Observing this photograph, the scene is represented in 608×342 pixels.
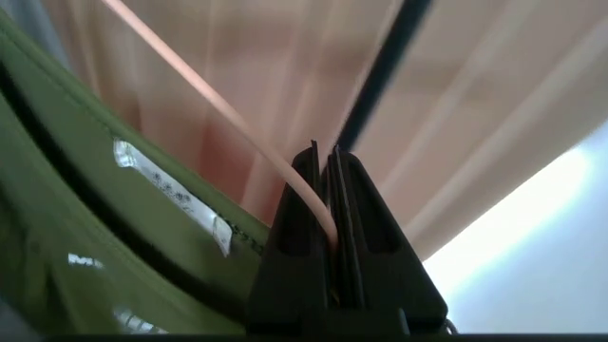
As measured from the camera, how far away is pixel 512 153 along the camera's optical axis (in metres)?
0.718

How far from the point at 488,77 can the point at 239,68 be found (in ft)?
1.512

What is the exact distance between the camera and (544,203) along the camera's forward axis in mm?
750

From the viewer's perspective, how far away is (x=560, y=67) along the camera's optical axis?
552 mm

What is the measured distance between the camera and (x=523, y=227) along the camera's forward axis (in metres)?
0.794

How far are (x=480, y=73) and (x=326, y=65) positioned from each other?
0.974 ft

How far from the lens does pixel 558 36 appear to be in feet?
1.667

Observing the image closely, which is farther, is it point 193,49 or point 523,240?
point 523,240

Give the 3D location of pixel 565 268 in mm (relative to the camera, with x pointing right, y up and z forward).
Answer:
(613, -223, 714)

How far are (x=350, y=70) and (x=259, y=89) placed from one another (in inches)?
6.39

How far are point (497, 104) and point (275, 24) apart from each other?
18.62 inches

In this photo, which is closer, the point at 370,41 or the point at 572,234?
the point at 370,41

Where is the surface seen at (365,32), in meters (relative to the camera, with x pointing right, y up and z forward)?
(0.099, 0.222, 0.487)

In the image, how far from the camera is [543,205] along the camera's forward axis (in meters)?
0.752

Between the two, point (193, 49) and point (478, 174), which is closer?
point (193, 49)

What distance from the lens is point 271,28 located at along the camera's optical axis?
45.6 centimetres

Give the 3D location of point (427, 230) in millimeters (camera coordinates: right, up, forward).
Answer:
(395, -183, 980)

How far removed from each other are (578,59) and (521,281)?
559mm

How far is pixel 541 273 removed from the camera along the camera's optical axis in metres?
0.757

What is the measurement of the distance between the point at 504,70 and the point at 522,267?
534mm

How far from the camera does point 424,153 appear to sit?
739mm
